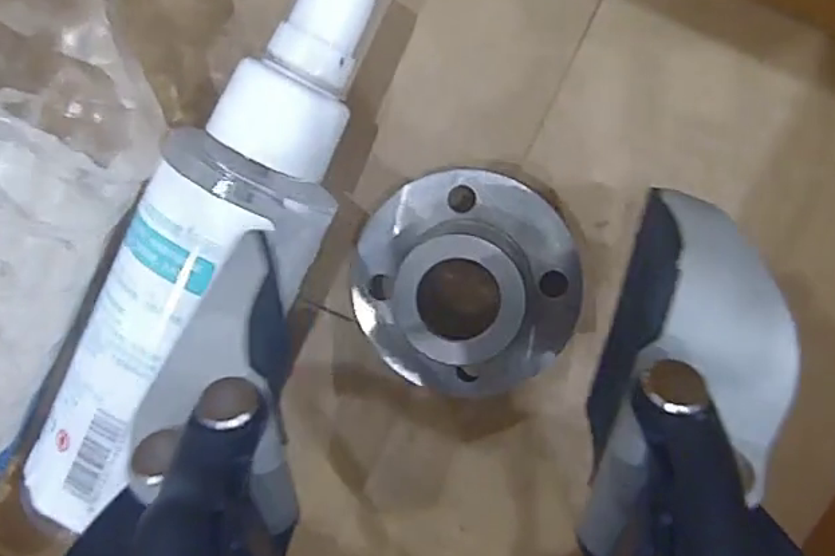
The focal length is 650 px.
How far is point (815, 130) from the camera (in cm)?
14.8
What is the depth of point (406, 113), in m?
0.153
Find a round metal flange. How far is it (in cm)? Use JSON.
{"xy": [469, 292], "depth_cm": 15.2}
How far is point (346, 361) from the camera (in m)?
0.165
